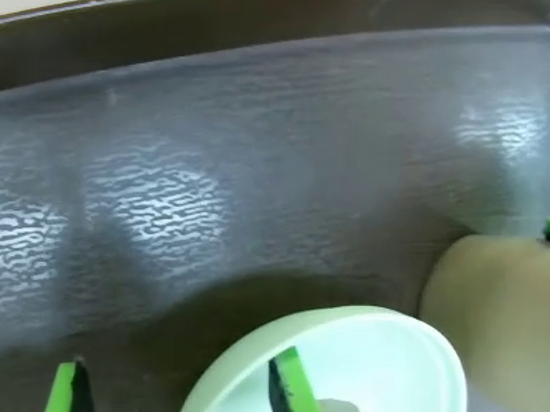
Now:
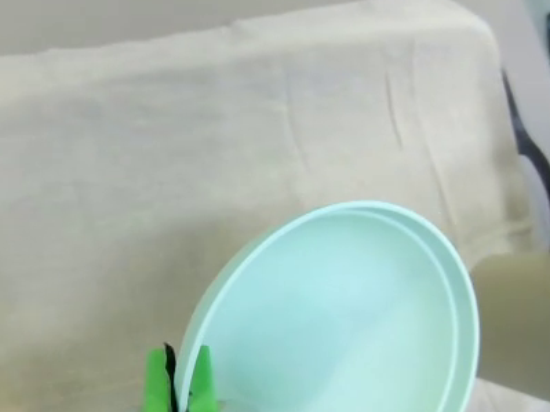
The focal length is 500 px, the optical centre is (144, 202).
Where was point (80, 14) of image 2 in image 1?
out of view
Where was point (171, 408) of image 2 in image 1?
on the gripper
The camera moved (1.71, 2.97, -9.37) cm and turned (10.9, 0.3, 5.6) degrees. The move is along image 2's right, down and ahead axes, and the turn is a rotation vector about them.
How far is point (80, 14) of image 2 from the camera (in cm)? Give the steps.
In image 1: out of view, so can't triangulate
Depth: about 27.2 cm
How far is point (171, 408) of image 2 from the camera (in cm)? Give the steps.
In image 1: it moves with the camera, so can't triangulate
Depth: about 12.2 cm
